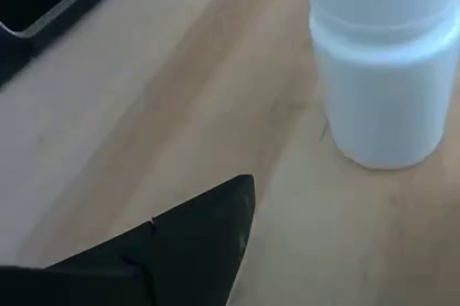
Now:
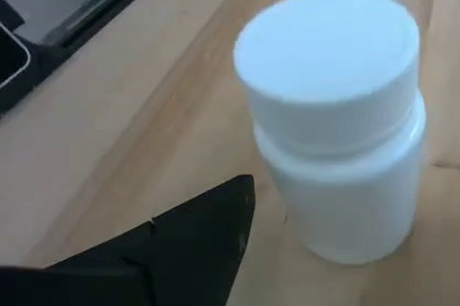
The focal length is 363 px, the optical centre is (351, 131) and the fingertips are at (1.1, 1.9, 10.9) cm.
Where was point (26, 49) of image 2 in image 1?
out of view
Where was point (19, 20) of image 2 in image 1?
out of view
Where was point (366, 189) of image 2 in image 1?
[403, 76]
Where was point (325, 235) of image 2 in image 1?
[360, 133]
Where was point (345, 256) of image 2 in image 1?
[375, 160]
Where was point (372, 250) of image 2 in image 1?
[403, 155]
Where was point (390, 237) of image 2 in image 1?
[420, 144]
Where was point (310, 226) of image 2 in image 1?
[347, 123]
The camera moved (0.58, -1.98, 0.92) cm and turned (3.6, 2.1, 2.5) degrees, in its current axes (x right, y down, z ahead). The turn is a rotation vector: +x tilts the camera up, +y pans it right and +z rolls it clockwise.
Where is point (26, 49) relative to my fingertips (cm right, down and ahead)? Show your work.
Match in image 1: out of view, so can't triangulate
Depth ~ 17.3 cm
Right of the camera ~ -15.8 cm
Down from the camera ~ -4.0 cm
Offset = (right, down, depth) - fingertips = (-15.8, -4.0, 17.3) - (1.1, 1.9, 10.9) = (-16.9, -5.9, 6.4) cm
Between the fingers? no
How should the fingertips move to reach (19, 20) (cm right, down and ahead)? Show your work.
Match in image 1: out of view, so can't triangulate
Depth ~ 17.7 cm
Right of the camera ~ -16.4 cm
Down from the camera ~ -5.5 cm
Offset = (right, down, depth) - fingertips = (-16.4, -5.5, 17.7) - (1.1, 1.9, 10.9) = (-17.5, -7.4, 6.8) cm
Between the fingers? no
